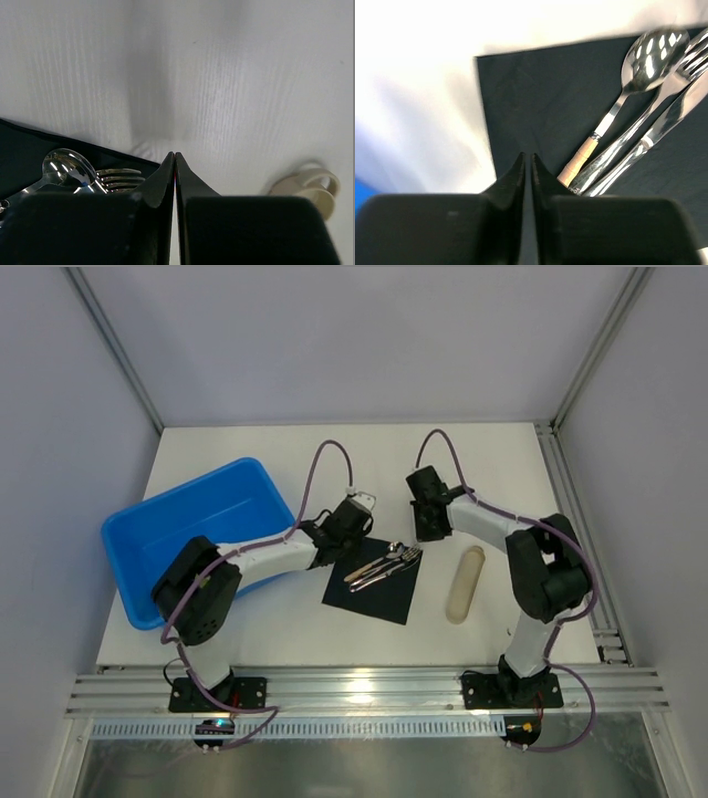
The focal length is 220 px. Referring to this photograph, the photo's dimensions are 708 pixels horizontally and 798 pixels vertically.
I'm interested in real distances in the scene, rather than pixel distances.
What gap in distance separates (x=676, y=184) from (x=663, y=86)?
3.46 inches

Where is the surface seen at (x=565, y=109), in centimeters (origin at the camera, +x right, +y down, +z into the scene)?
(2.8, -1.9, 17.6)

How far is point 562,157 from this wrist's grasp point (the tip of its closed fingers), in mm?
46

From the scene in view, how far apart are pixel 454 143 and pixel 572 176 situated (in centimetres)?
10.4

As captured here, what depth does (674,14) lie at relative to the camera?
160mm

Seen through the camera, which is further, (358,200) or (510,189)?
(358,200)

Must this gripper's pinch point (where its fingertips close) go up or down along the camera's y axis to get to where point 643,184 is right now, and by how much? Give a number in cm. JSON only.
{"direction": "down", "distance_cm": 2.7}

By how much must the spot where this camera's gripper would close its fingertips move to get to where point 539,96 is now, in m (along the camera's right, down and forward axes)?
(0.009, -0.048, 0.024)

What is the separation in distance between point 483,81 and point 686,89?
0.162 metres

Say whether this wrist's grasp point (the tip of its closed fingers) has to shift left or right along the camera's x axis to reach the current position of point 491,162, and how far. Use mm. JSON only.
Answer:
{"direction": "left", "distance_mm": 31}

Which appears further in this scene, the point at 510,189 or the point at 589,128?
the point at 589,128

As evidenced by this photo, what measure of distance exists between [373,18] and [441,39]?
5.3cm

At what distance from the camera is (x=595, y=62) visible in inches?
6.60

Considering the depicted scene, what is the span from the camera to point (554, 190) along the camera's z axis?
3.44 inches

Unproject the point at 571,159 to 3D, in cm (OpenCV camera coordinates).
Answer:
(3.4, 2.2, 18.5)

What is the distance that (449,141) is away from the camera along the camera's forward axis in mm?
183

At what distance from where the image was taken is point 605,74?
0.170 m

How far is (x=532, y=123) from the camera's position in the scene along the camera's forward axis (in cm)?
17.9

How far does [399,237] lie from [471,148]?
157 millimetres

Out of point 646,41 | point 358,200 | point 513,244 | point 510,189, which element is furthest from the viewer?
point 358,200

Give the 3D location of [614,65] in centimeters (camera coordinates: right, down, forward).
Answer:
(6.4, -5.3, 16.8)

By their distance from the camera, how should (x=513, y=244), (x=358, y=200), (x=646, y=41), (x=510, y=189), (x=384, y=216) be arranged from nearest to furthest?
(x=384, y=216)
(x=513, y=244)
(x=510, y=189)
(x=646, y=41)
(x=358, y=200)

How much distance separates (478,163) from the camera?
187mm

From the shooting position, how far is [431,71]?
6.71 inches

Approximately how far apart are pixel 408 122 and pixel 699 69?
0.781 feet

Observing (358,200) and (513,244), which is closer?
(513,244)

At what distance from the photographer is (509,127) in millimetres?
179
